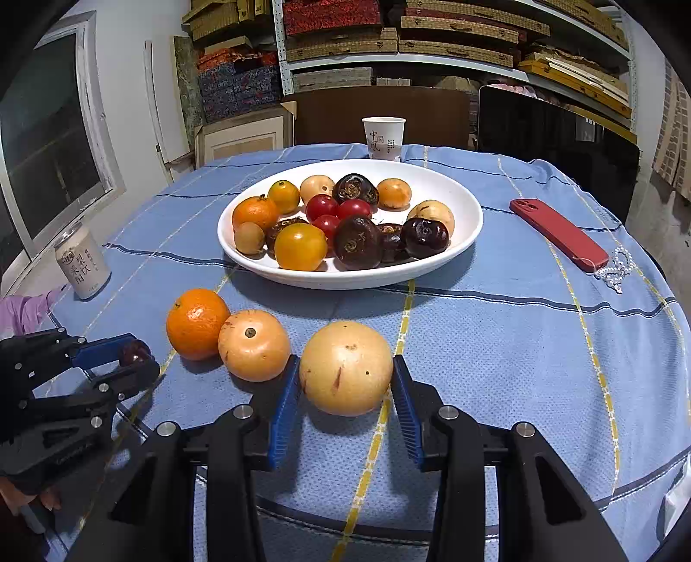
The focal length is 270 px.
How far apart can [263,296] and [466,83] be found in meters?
1.341

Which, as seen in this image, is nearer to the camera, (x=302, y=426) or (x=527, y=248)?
(x=302, y=426)

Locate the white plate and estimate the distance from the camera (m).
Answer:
(469, 216), 0.220 m

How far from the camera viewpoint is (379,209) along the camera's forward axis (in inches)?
11.00

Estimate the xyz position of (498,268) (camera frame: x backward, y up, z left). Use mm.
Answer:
(-208, 24, -134)

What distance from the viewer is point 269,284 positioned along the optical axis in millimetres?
212

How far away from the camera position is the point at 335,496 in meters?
0.101

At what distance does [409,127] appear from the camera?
1013mm

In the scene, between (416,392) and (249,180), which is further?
(249,180)

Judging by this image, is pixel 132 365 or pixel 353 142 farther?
pixel 353 142

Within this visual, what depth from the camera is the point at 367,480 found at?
0.106 metres

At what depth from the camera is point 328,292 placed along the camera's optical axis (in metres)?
0.201

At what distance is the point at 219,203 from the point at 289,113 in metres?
1.011

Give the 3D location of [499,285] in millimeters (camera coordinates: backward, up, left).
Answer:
(-193, 8, -125)

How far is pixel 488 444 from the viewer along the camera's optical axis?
0.064 meters

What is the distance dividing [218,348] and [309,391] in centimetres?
7.6

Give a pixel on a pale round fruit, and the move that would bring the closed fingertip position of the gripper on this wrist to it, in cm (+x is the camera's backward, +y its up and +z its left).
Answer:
[346,368], offset (2.6, 0.7, 0.2)

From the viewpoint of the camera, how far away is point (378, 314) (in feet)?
0.595

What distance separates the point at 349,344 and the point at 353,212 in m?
0.151
